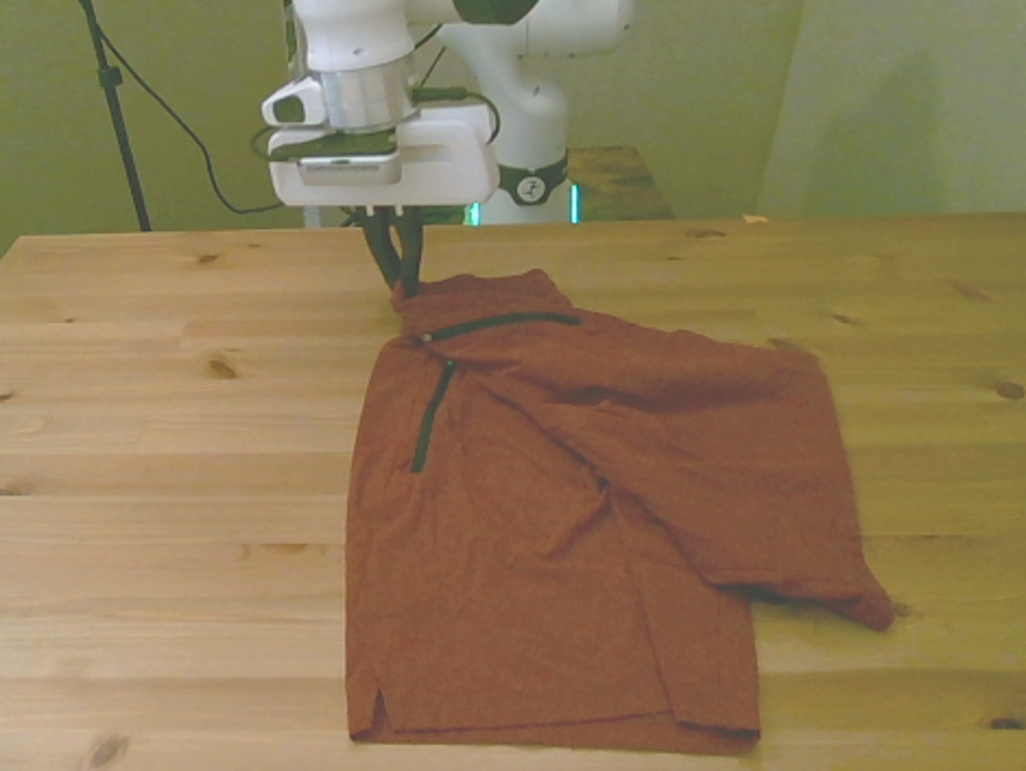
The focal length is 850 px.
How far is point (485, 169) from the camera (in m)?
0.682
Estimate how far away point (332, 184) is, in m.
0.738
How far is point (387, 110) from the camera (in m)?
0.667
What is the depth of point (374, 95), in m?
0.659
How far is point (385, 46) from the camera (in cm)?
64.8
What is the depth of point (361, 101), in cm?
66.1
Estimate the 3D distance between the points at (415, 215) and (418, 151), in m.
0.072
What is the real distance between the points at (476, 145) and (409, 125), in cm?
5.7
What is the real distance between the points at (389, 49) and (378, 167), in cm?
10.3
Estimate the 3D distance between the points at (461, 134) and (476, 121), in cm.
1.7
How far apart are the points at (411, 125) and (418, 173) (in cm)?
4.2
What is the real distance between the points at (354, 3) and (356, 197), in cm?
17.2
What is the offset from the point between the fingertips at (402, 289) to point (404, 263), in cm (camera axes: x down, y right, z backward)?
-2.3, 0.2, 2.9
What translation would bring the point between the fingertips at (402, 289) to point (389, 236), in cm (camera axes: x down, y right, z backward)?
-4.7, -1.2, 2.9
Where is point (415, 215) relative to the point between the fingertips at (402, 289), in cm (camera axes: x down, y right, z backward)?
-6.5, 1.1, 4.1
